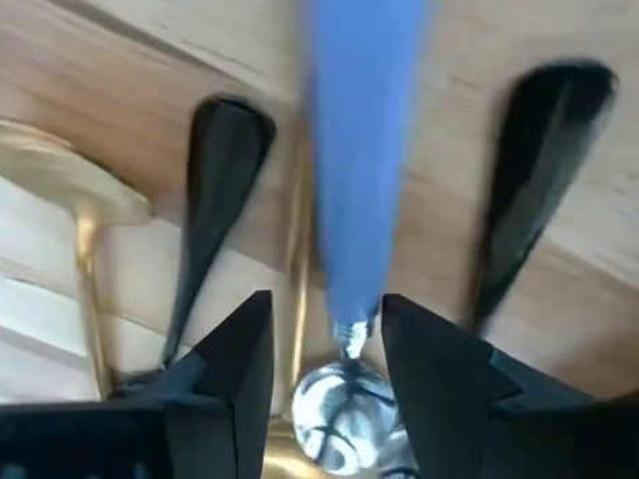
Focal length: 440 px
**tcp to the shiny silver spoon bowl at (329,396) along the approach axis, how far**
The shiny silver spoon bowl at (329,396): 0.8 cm.

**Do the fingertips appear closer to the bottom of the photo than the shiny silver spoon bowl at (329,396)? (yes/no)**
No.

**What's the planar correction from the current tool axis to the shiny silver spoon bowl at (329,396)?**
It's 0.1 cm left and 3.5 cm down.

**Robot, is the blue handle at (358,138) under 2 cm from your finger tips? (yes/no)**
No

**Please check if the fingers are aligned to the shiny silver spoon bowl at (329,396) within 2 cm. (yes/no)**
No

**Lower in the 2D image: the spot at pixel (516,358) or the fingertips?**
In the 2D image, the spot at pixel (516,358) appears lower than the fingertips.

